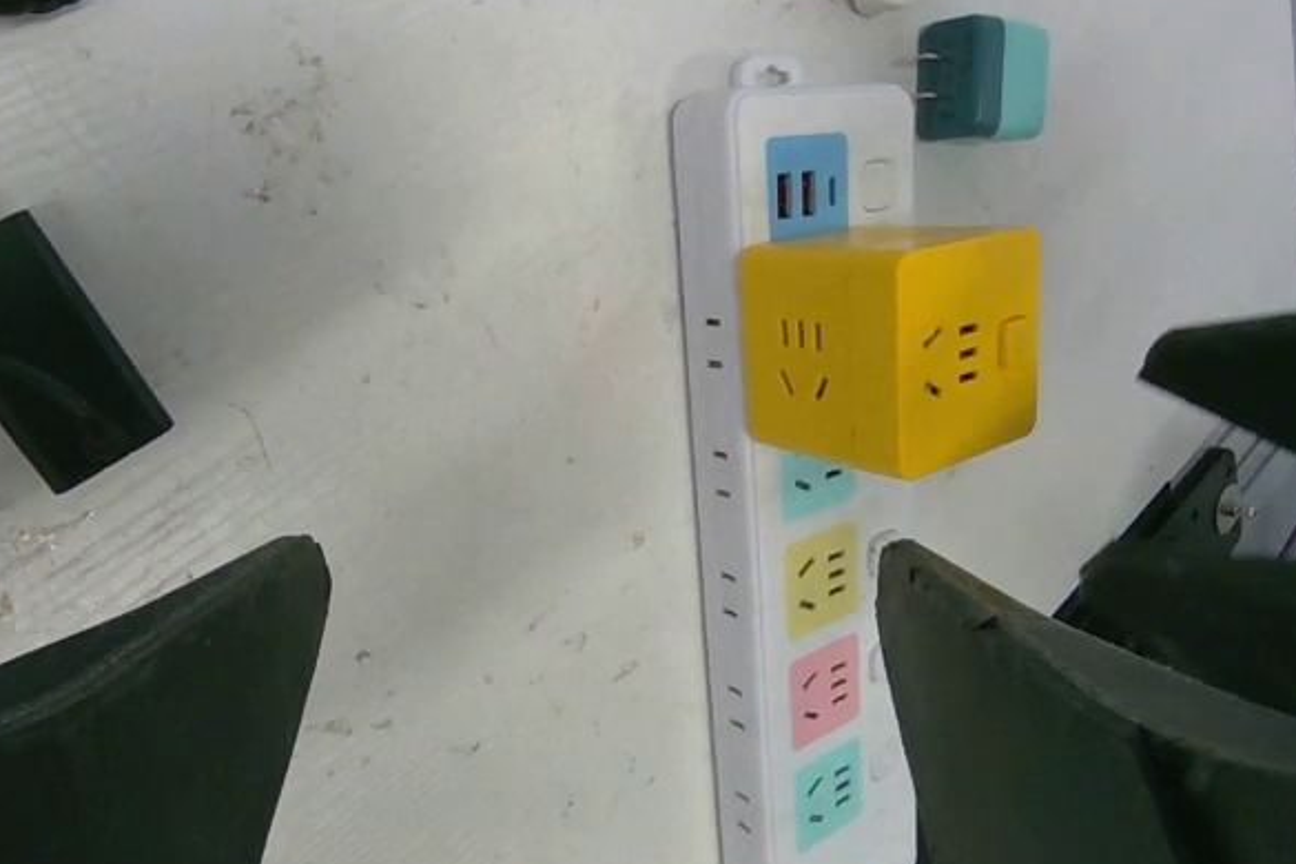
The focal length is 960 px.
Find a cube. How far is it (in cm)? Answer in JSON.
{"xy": [891, 351], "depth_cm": 23.7}
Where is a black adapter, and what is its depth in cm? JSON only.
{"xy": [29, 351], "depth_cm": 17.6}
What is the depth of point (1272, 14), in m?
0.494
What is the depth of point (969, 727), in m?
0.108
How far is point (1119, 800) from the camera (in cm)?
7.5
